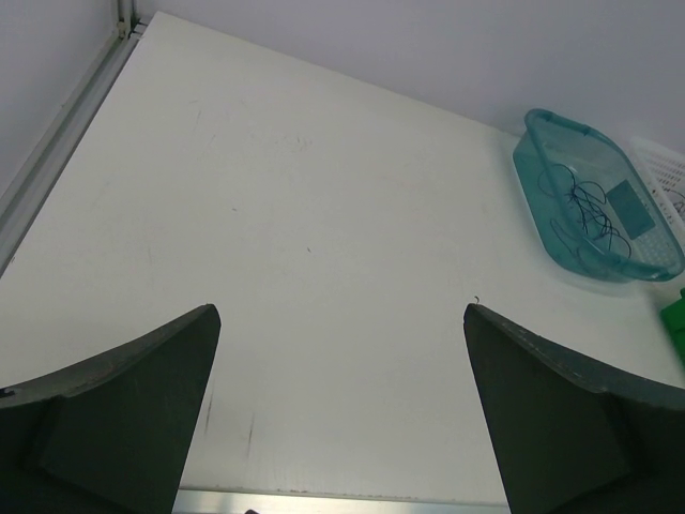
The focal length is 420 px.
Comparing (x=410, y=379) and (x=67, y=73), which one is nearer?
(x=410, y=379)

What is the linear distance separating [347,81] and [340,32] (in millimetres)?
85

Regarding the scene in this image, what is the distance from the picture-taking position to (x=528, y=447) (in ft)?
0.311

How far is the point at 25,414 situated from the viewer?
0.197ft

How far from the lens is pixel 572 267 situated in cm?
66.1

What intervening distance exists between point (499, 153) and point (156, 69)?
0.642 metres

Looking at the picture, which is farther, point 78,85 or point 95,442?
point 78,85

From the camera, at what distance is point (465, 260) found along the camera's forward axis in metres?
0.613

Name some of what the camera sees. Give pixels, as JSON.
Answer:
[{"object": "tiny dark fleck", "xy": [476, 299]}]

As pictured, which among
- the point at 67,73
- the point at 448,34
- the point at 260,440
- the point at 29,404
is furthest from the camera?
the point at 448,34

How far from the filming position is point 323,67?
2.573ft

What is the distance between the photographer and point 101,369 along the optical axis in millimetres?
86

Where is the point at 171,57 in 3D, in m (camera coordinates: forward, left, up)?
(0.661, 0.259, 0.346)

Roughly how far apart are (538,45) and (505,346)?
812mm

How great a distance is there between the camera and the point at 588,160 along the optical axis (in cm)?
84.3

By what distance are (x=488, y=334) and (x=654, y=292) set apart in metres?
0.821

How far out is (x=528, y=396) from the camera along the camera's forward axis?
0.311ft

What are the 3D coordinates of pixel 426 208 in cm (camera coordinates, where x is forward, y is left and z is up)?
(64.9, -14.9, 9.8)
